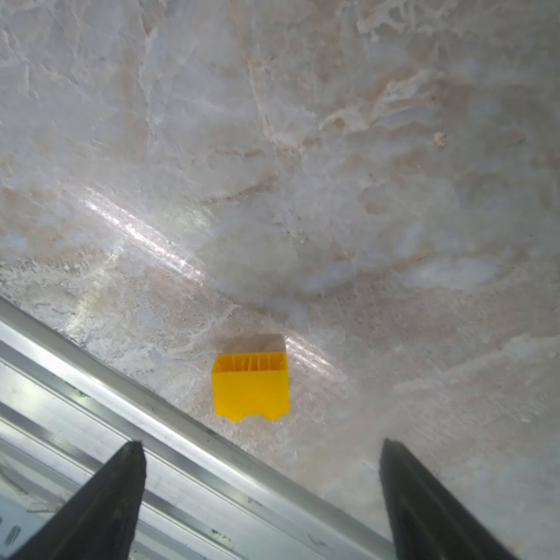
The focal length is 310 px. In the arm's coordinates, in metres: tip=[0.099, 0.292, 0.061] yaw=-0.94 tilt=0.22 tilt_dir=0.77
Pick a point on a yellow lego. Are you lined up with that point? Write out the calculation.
Yellow lego: at (250, 378)
Going straight down, the gripper lands at: (274, 389)
Offset right in the image ≈ -0.010 m
Offset up in the image ≈ 0.005 m
Image right, in the arm's axes = (cos(yaw), sin(yaw)) = (cos(-0.94), sin(-0.94)) = (0.590, -0.808)
Image up, in the arm's axes = (-sin(yaw), cos(yaw)) = (0.808, 0.590)
Move = offset right × image right + offset up × image up = -0.010 × (0.590, -0.808) + 0.005 × (0.808, 0.590) = (-0.002, 0.011) m
New position = tip + move = (0.099, 0.292) + (-0.002, 0.011) = (0.097, 0.303) m
Distance to move = √((-0.002)² + 0.011²) = 0.011 m
Lined up (within 0.02 m)? 0.011 < 0.02, so yes
